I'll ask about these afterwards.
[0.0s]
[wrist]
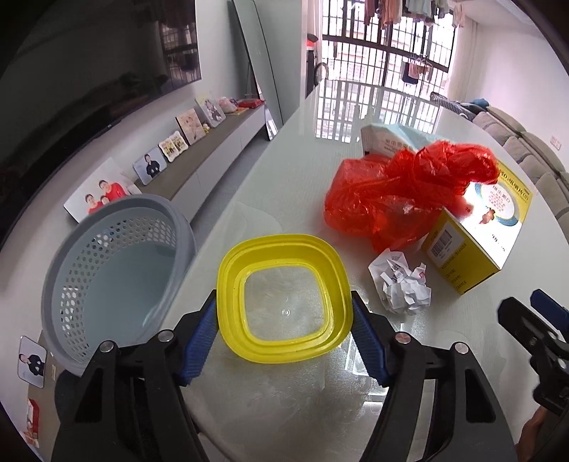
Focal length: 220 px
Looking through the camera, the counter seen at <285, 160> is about 271 mm away.
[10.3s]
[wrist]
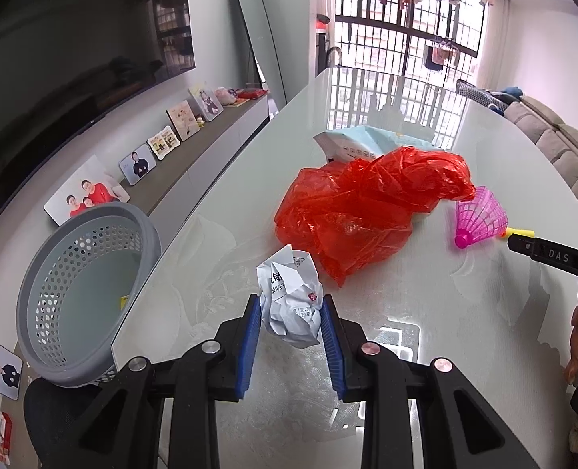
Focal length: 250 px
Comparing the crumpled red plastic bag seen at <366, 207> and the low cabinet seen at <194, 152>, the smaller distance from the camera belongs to the crumpled red plastic bag.
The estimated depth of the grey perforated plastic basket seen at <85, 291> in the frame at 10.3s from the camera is 315 mm.
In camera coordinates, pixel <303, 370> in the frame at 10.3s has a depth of 140 mm.
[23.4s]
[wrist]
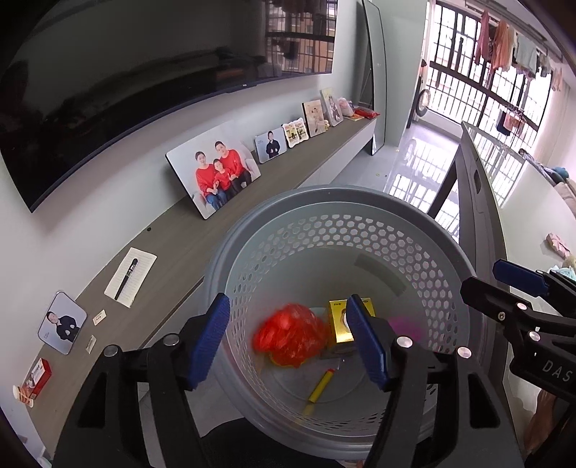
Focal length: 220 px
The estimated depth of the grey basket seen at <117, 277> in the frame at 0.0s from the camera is 309 mm.
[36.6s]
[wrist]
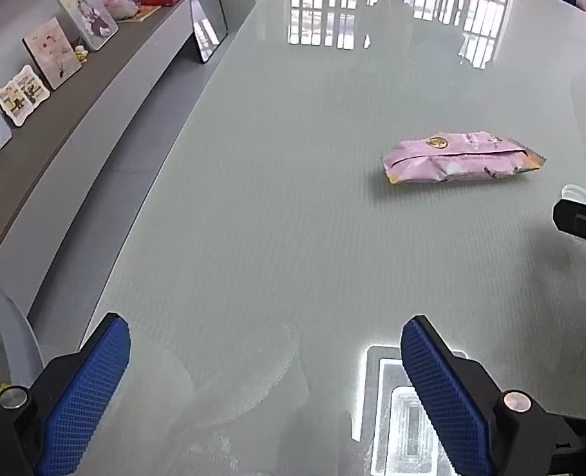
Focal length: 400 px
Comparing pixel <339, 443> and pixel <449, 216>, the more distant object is pixel <449, 216>.
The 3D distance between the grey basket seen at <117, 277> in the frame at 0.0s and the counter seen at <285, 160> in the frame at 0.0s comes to 354 mm.
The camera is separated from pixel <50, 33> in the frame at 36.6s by 891 mm.
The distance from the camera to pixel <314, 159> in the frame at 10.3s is 301 mm.
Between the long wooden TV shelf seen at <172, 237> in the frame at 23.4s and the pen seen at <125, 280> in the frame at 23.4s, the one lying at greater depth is the long wooden TV shelf.
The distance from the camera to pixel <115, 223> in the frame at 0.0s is 279 mm.
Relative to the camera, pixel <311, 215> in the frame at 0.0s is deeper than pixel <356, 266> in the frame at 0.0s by 36 mm.
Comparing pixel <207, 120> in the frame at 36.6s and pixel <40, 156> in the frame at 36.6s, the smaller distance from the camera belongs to pixel <207, 120> in the frame at 36.6s.
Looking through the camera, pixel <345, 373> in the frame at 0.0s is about 116 mm away.
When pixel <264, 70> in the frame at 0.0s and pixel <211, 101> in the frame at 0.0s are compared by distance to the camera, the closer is pixel <211, 101> in the frame at 0.0s.
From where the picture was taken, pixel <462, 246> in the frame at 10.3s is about 194 mm away.
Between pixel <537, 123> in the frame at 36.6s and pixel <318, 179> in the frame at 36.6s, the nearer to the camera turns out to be pixel <318, 179> in the frame at 36.6s.
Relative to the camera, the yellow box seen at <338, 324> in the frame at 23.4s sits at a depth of 278 mm.
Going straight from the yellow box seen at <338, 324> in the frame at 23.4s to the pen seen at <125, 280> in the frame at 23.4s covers 579 mm.
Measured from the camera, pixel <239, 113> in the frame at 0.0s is 1365 mm away.
